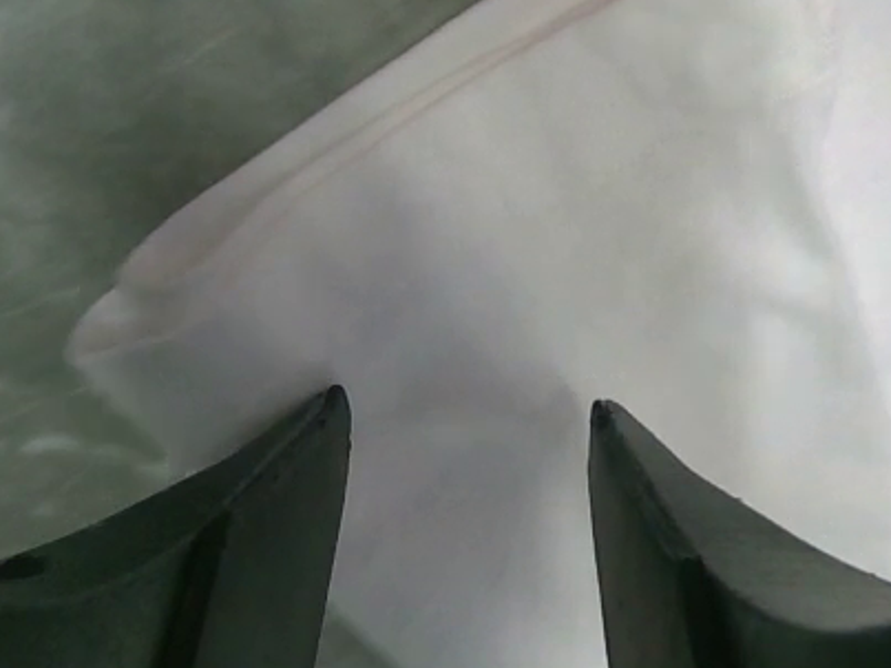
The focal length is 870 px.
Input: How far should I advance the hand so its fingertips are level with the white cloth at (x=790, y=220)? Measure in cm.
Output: 4.6 centimetres
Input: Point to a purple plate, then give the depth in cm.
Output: There isn't a purple plate in this view.
